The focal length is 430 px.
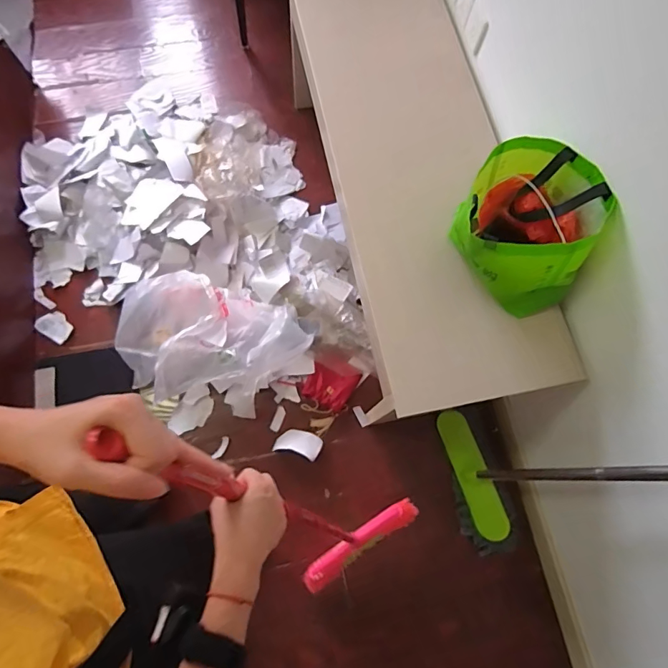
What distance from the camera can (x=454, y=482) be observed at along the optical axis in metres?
1.281

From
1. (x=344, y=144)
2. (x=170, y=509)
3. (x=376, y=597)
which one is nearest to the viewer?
(x=170, y=509)

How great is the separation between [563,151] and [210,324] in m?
0.954

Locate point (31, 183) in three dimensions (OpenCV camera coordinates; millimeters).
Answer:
(-1063, -528, 1496)

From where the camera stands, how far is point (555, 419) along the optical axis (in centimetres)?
102.8

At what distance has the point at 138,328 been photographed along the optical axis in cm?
133.0

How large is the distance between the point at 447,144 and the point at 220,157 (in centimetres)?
78.2

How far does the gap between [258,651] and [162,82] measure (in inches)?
80.14

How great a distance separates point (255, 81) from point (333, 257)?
2.676 feet

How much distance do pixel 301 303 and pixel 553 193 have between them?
742 mm

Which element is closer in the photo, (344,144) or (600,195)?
(600,195)

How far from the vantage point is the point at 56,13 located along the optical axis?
1.794m

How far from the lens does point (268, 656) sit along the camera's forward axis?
4.121ft

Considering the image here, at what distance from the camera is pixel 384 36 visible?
1.267 m

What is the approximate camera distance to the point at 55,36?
178.1 cm

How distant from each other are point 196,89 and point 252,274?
84.1 cm

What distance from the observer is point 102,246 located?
4.781 ft

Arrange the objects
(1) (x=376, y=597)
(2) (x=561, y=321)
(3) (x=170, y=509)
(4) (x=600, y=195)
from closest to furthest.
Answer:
1. (4) (x=600, y=195)
2. (2) (x=561, y=321)
3. (3) (x=170, y=509)
4. (1) (x=376, y=597)

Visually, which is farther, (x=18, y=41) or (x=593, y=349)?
(x=18, y=41)

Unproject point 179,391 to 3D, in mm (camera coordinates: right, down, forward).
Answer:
(-460, 172, 1279)

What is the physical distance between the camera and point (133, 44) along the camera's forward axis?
1775 mm

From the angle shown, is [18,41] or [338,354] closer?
[338,354]

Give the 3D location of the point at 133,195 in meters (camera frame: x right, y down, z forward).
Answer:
(-0.676, -0.465, 1.443)
